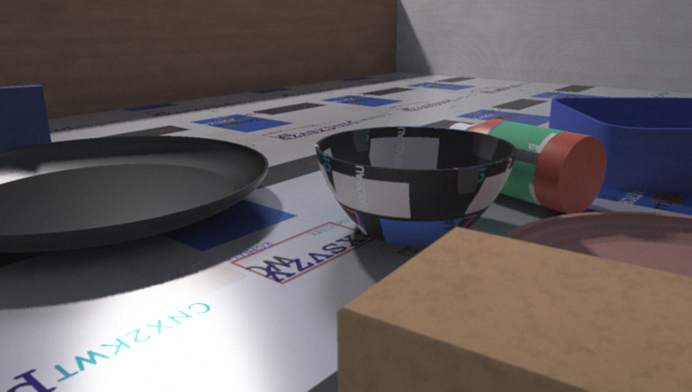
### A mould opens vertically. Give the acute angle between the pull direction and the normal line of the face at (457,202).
About 66°

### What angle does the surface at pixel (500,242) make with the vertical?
About 90°

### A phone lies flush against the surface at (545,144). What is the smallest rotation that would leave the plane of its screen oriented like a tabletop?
About 41°

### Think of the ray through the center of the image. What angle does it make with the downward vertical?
About 72°

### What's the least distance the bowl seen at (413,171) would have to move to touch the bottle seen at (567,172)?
About 17 mm

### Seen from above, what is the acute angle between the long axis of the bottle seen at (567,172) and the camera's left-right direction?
About 55°

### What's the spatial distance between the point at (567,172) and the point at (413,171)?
About 104 mm

